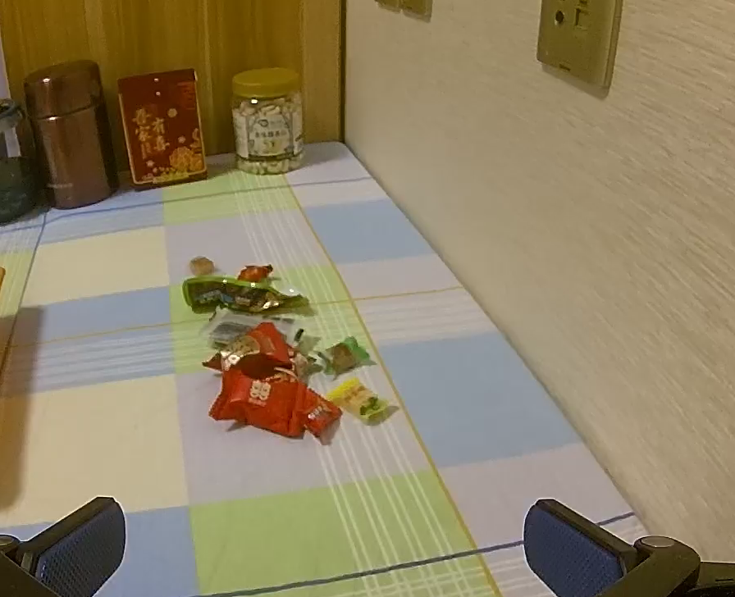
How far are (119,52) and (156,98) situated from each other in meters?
0.123

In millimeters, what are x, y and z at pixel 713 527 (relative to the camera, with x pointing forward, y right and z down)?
(317, 217, 135)

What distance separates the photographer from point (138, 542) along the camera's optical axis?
0.360m

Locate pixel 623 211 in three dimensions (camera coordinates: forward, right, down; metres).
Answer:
(0.382, 0.171, -0.060)

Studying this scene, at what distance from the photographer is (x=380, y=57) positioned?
30.43 inches

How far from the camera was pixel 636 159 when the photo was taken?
35.9 cm

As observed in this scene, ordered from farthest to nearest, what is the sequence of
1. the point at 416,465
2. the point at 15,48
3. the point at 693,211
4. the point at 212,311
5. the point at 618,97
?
the point at 15,48, the point at 212,311, the point at 416,465, the point at 618,97, the point at 693,211

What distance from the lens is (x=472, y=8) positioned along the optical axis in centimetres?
51.8

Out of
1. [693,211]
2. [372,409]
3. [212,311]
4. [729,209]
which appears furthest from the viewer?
[212,311]

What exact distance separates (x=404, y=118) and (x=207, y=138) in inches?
13.35

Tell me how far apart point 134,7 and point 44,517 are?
0.703m

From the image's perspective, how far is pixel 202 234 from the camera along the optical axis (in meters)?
0.719

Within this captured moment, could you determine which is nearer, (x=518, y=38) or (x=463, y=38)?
(x=518, y=38)

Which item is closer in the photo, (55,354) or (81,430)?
(81,430)

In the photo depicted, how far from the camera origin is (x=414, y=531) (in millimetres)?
380

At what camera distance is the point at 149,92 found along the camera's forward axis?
0.749m

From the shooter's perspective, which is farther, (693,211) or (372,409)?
(372,409)

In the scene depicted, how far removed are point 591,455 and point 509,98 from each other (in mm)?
298

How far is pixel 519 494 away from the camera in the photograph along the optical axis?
40.6cm

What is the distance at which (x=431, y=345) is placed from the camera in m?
0.547

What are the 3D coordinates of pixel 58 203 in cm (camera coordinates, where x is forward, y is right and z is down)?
(78.0, -43.0, -14.2)

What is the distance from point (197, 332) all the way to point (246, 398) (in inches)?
5.34

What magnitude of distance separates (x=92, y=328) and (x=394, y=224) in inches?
14.67
